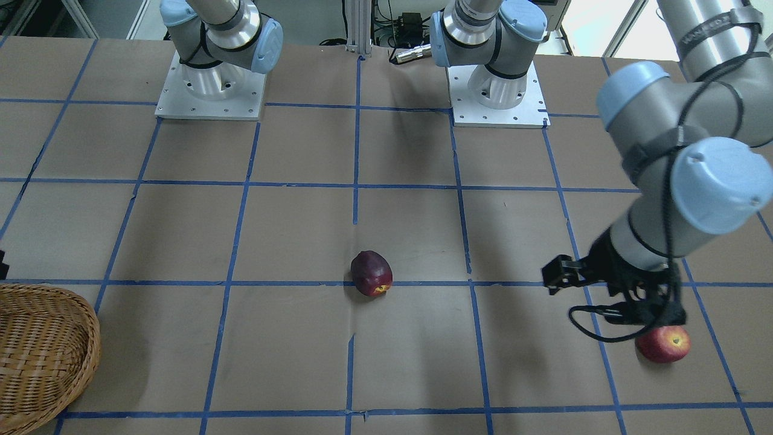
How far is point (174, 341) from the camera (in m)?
0.78
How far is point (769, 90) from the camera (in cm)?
43.4
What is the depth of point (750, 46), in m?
0.45
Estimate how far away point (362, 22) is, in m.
1.11
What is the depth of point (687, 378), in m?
0.79
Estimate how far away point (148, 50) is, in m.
1.16
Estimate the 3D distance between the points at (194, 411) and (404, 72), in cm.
92.6
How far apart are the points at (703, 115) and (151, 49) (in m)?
1.27
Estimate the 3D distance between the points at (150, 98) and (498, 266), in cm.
95.6
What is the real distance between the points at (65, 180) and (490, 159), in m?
0.98
